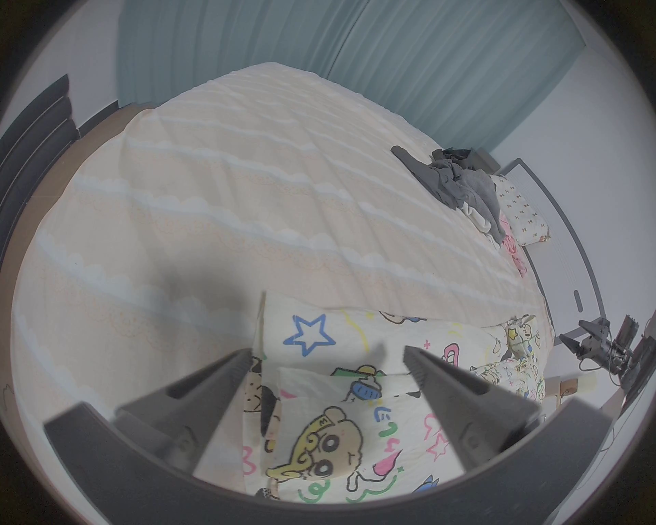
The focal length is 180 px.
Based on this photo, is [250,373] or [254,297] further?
[254,297]

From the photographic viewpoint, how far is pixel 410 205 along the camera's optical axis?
263 millimetres

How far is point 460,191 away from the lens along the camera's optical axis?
1.101 feet

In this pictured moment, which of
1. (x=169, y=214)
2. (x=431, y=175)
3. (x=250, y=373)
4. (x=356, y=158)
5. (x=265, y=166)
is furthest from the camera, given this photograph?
(x=431, y=175)

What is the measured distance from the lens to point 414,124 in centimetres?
112.2

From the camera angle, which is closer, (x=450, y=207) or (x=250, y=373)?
(x=250, y=373)

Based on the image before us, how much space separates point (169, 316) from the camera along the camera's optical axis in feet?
0.268

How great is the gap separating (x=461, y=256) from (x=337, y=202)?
24.1 cm

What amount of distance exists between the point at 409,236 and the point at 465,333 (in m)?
0.135

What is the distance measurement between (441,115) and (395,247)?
166.6 cm

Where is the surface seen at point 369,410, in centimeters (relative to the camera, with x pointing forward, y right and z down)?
(8.5, 2.5, 8.8)

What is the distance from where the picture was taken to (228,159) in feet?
0.513

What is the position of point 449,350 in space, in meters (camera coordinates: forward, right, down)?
(0.140, 0.119, 0.086)

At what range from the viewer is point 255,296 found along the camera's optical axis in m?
0.110

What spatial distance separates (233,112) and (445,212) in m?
0.435

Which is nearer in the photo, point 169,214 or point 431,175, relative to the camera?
point 169,214

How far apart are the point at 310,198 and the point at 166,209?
13.1 cm

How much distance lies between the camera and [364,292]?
14.6cm

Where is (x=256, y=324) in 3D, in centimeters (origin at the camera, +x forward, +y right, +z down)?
(10.2, -4.4, 3.8)

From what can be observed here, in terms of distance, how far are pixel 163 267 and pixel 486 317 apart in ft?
1.309

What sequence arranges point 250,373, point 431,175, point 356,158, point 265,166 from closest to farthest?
point 250,373, point 265,166, point 356,158, point 431,175

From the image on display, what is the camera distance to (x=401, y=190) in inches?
10.83

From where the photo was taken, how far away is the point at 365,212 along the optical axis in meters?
0.199
